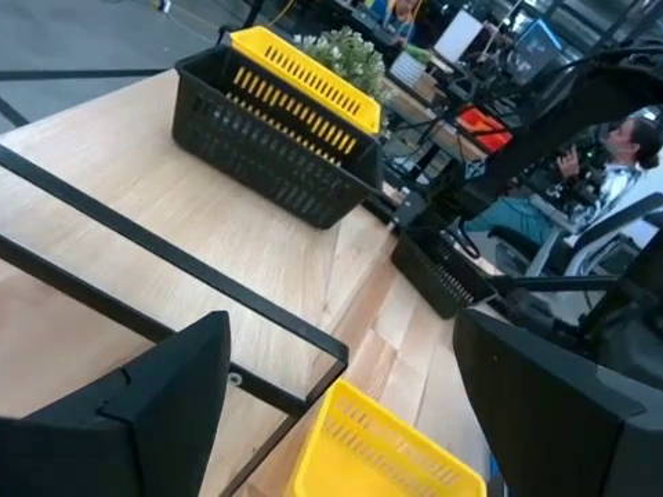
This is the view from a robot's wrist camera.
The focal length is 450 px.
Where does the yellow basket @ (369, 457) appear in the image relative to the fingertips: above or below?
below
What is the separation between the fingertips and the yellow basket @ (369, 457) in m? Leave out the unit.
0.316
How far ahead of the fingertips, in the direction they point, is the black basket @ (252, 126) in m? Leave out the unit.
0.211
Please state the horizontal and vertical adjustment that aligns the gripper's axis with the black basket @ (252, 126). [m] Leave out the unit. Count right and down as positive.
(-0.044, -0.033)
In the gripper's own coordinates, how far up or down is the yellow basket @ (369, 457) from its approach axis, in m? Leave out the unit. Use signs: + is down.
0.239
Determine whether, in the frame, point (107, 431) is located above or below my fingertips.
below
